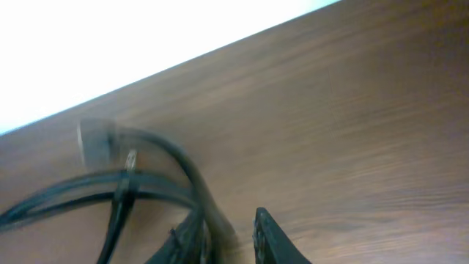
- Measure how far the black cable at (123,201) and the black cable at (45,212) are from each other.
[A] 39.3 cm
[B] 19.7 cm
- [B]
